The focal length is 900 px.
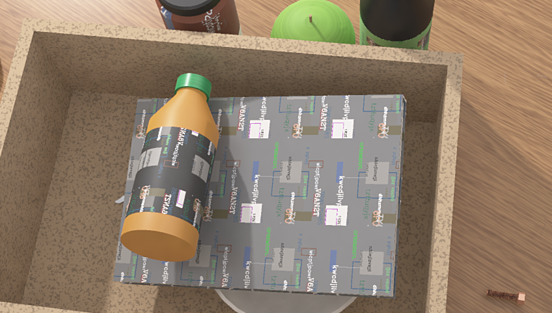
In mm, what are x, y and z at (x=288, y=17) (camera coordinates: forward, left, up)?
(827, -11, 127)

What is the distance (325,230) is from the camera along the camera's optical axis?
0.72 meters

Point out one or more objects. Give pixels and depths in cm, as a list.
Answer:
- bottle [173,175]: 69.9 cm
- bolt [508,296]: 77.8 cm
- book [290,198]: 73.9 cm

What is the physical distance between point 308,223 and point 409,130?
173 mm

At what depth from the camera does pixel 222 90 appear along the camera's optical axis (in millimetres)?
845

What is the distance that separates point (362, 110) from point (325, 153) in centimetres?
4.7

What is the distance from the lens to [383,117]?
28.88 inches

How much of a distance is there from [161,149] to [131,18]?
25.6 cm

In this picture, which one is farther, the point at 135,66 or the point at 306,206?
the point at 135,66

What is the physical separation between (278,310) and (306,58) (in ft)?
0.71

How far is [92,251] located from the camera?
82.9cm

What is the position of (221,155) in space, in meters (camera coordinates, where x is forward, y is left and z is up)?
(0.768, 0.046, 0.001)

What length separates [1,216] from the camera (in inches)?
29.77

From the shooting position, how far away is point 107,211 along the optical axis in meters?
0.84

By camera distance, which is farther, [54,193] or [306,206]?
[54,193]

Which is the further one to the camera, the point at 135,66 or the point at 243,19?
the point at 243,19

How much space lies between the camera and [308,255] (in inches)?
28.38

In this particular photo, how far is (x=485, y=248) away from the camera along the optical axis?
802 millimetres
